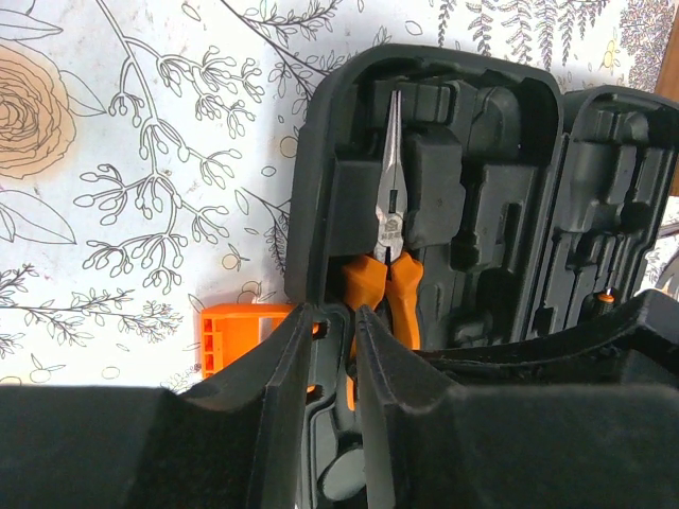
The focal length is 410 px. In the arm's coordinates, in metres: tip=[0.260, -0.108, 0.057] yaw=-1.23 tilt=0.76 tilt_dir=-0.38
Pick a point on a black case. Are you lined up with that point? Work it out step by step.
Black case: at (538, 186)
Going straight down, the gripper lands at: (314, 299)
Error right in the picture ≈ 0.136 m
Error up in the picture ≈ 0.033 m
Picture right, in the arm's axes = (cos(yaw), sin(yaw)) = (cos(-1.23), sin(-1.23)) = (0.334, -0.942)
Picture up, in the arm's axes = (-sin(yaw), cos(yaw)) = (0.942, 0.334)
Move = error right · picture right + error up · picture up = 0.136 · (0.334, -0.942) + 0.033 · (0.942, 0.334) = (0.077, -0.117) m
Goal = tip + move = (0.260, -0.108) + (0.077, -0.117) = (0.337, -0.225) m
Distance to move = √(0.077² + (-0.117)²) = 0.140 m
Lined up (within 0.02 m)? 0.140 ≥ 0.02, so no
